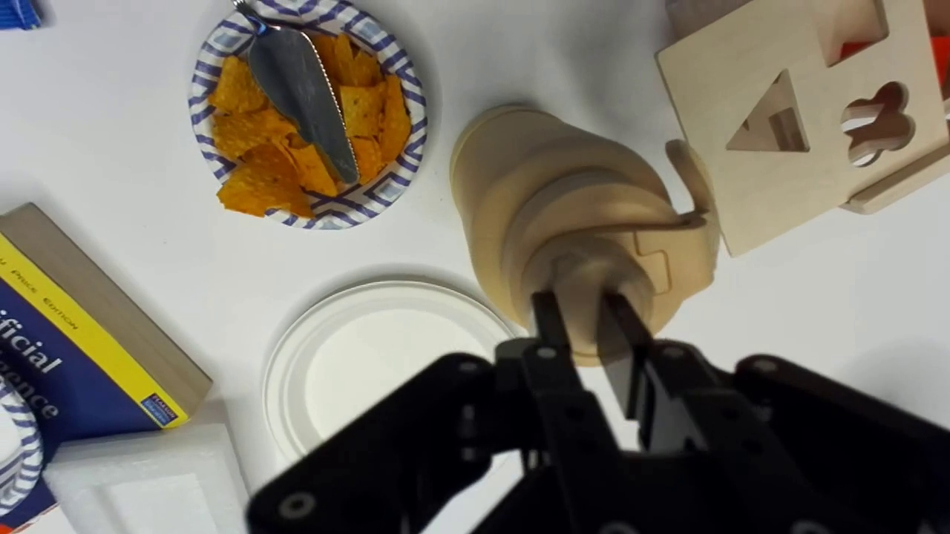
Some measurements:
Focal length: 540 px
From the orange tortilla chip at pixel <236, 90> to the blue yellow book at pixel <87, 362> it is 225 mm.
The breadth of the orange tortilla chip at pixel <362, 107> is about 27 mm.
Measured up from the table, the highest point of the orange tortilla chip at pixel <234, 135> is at 41 mm.
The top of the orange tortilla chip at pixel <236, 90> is 35 mm above the table.
